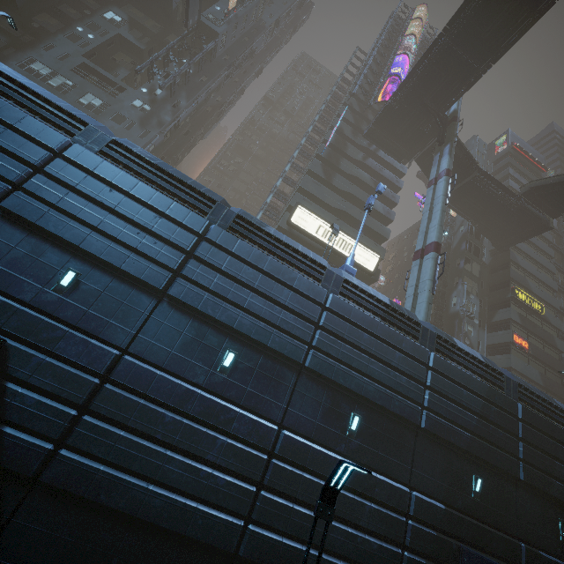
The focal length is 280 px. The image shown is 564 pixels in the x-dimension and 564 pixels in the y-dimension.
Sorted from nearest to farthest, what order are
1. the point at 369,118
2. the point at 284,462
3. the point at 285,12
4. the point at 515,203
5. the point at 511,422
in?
the point at 284,462 → the point at 511,422 → the point at 515,203 → the point at 369,118 → the point at 285,12

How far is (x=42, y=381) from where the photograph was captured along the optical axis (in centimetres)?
812

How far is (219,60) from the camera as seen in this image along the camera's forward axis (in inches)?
1431

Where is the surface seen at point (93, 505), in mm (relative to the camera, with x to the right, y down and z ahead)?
(-5194, 6167, 7785)

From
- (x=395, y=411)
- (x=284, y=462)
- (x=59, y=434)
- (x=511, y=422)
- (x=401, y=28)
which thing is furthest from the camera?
(x=401, y=28)

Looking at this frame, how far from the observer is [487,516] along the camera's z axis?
12.1 metres

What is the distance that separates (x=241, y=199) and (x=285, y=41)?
32.9m

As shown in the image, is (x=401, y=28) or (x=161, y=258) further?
(x=401, y=28)

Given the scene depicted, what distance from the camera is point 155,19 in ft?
114

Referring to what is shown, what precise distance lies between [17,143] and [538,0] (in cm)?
3646

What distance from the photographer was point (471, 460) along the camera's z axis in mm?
12789

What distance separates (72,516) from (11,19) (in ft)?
80.0

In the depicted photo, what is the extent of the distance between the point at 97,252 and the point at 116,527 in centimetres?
829

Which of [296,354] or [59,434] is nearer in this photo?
[59,434]

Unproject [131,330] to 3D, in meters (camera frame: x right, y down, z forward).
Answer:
(-5.11, 1.63, 9.59)

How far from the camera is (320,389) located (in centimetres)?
1132

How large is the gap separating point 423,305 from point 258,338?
42.7 feet

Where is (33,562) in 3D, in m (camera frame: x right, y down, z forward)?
(-6.21, 7.00, 7.04)

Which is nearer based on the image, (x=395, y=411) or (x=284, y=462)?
(x=284, y=462)

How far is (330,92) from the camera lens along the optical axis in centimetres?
4525

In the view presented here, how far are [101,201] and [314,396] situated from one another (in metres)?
11.0

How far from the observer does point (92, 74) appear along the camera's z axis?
29.8m

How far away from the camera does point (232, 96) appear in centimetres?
4366
